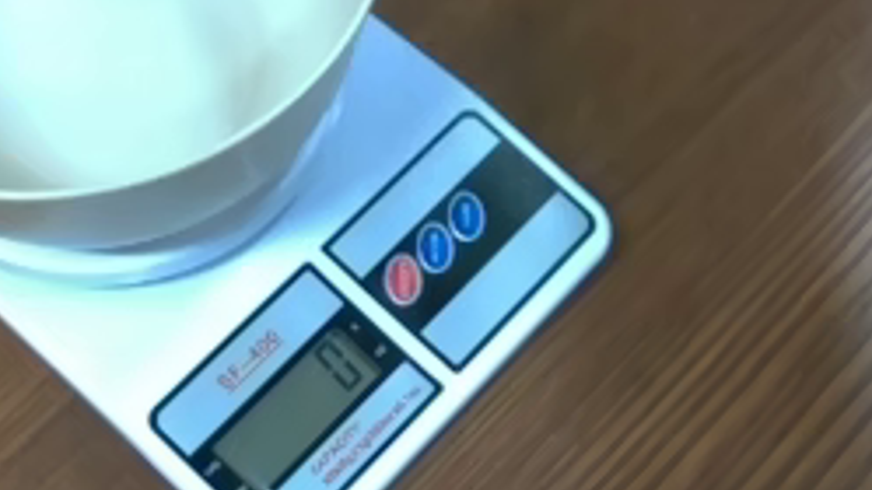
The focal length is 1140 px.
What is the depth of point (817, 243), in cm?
36.7
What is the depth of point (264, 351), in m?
0.330
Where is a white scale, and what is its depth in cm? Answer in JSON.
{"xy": [278, 341], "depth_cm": 33.1}
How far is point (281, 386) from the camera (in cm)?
32.7
